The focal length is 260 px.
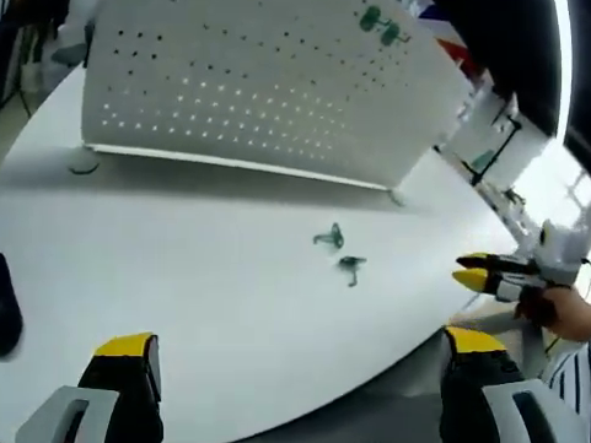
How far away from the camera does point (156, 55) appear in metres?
0.240

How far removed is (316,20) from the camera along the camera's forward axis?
275 mm

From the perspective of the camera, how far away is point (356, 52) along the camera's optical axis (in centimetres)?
33.4

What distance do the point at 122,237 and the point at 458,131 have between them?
204.04 inches

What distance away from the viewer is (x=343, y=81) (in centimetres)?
37.2

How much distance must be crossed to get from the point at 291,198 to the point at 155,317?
295 mm

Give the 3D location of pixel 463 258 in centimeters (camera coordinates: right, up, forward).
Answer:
(24.1, -5.5, 31.6)

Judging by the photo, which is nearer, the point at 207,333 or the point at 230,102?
the point at 207,333

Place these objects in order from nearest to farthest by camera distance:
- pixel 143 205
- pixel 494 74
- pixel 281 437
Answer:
1. pixel 281 437
2. pixel 143 205
3. pixel 494 74

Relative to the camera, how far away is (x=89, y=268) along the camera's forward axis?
7.85 inches

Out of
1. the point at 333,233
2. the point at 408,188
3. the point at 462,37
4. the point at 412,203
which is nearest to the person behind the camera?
the point at 333,233

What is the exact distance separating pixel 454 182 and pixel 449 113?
1.020m

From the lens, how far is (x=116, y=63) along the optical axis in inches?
8.65

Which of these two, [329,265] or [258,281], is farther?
[329,265]

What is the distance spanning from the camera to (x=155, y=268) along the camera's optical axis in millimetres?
243

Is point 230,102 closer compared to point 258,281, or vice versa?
point 258,281

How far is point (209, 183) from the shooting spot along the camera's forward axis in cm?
37.1

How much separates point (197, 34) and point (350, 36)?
0.218 meters

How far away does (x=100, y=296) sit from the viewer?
0.622 ft

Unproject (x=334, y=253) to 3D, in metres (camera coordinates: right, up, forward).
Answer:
(0.060, -0.049, 0.394)

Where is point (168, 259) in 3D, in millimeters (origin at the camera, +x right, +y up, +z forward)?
(-137, -42, 258)

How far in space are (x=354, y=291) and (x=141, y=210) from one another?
0.304 m

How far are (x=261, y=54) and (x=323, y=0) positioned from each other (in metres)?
0.117
